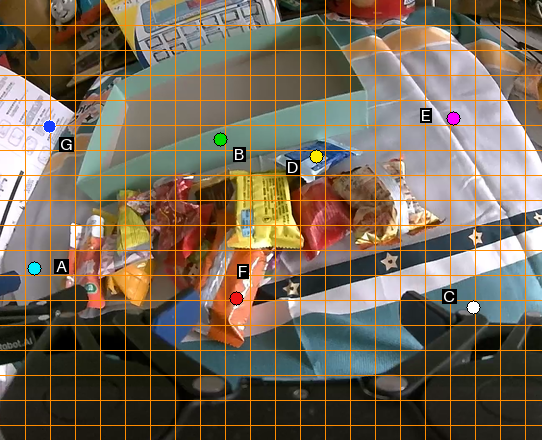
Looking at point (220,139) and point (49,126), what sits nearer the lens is point (220,139).
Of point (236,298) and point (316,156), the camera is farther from point (316,156).
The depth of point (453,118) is three hundred twenty-three millimetres.
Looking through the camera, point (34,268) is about three hundred seventy-nine millimetres away.
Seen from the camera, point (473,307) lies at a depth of two hundred sixteen millimetres.
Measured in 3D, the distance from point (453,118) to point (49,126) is seven hundred ninety-nine millimetres.
